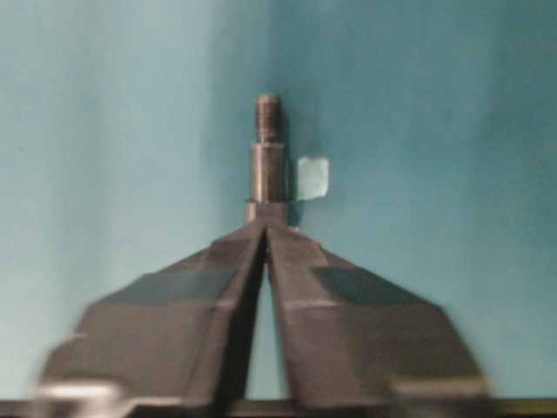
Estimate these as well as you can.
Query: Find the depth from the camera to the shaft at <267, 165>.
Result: approximately 20.9 cm
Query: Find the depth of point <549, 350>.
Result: approximately 24.0 cm
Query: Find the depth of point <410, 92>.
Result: approximately 21.5 cm
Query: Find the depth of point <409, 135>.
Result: approximately 21.9 cm
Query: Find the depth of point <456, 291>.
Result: approximately 23.3 cm
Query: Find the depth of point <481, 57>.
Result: approximately 21.3 cm
